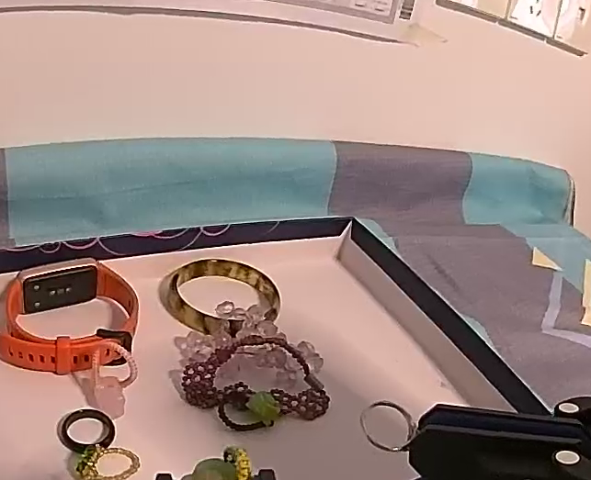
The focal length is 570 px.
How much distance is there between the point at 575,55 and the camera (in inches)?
22.50

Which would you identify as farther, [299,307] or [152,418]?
[299,307]

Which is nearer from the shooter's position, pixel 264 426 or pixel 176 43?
pixel 264 426

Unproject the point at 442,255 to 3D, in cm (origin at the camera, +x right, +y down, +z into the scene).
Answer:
(11.2, 0.9, 42.0)

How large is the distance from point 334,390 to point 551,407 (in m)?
0.140

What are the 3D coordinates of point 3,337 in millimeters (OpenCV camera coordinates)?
(-129, 40, 223)

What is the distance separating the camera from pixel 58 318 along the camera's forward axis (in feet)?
0.865

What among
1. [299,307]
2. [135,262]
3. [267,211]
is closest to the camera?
[135,262]

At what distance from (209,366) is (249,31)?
0.250 meters

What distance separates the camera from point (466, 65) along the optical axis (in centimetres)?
50.1

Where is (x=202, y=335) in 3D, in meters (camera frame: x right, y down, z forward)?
(-0.046, 0.047, 0.277)

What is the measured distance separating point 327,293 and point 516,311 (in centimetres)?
14.5

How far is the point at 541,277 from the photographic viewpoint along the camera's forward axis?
44.3cm

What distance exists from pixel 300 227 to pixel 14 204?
183 mm

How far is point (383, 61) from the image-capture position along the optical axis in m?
0.455

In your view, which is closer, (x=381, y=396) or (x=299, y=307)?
(x=381, y=396)

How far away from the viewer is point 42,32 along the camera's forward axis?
31.2 centimetres

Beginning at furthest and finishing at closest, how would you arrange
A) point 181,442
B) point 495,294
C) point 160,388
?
point 495,294 → point 160,388 → point 181,442

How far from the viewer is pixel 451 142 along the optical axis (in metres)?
0.541

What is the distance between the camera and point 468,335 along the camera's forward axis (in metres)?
0.292

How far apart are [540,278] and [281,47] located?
0.273 metres

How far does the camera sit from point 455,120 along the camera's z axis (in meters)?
0.528

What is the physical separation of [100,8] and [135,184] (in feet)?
0.404
